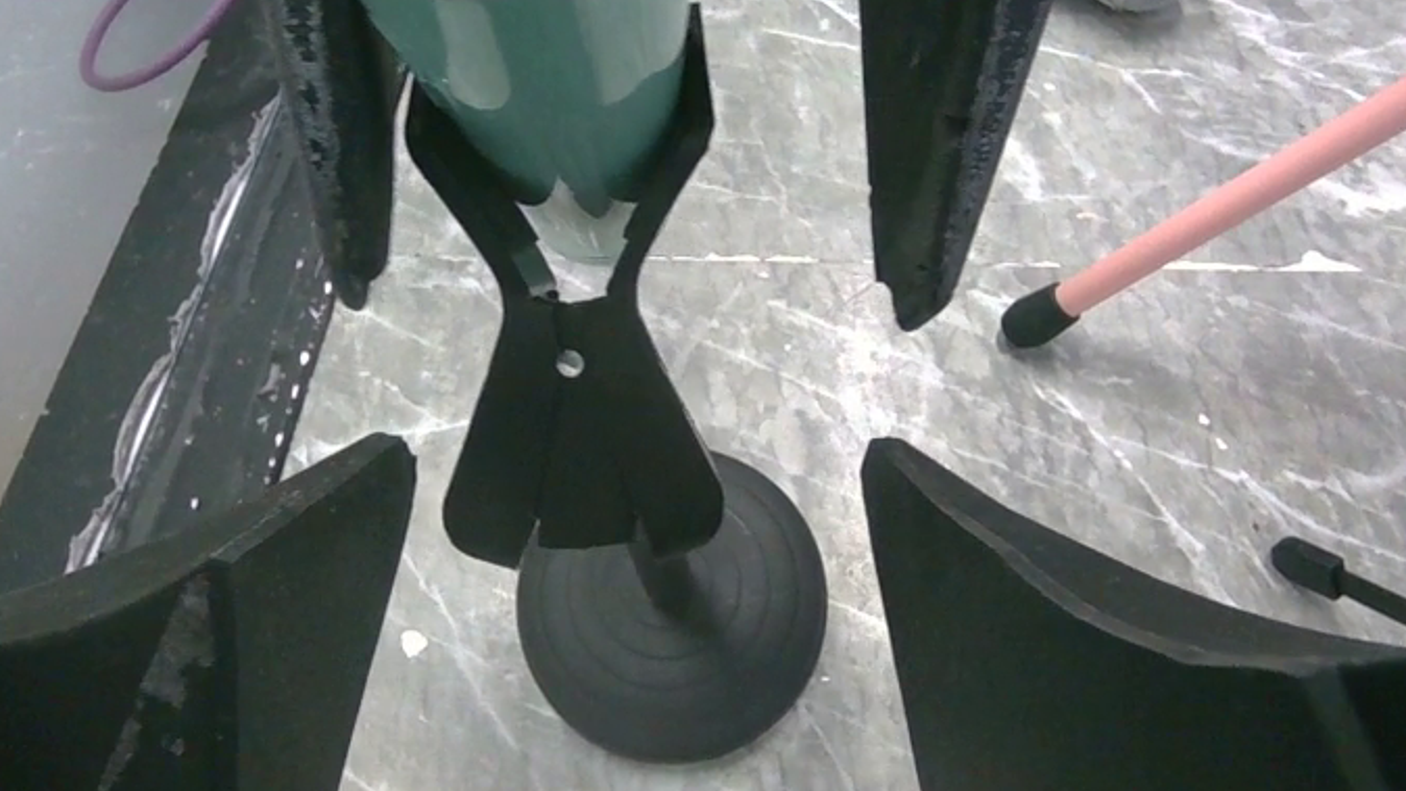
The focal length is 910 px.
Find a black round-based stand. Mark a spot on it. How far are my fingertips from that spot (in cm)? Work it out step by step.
Where the fingertips would meet: at (630, 462), depth ≈ 14.9 cm
Black round-based stand: at (670, 645), depth ≈ 31.2 cm
Ahead = object depth - fingertip depth = 31.2 - 14.9 = 16.3 cm
Right of the fingertips ≈ 0.8 cm
Down from the fingertips ≈ 8.4 cm
Total distance = sqrt(ahead^2 + right^2 + down^2) = sqrt(16.3^2 + 0.8^2 + 8.4^2) = 18.4 cm
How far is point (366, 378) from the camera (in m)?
0.390
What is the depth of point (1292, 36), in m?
0.421
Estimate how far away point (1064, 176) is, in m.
0.398
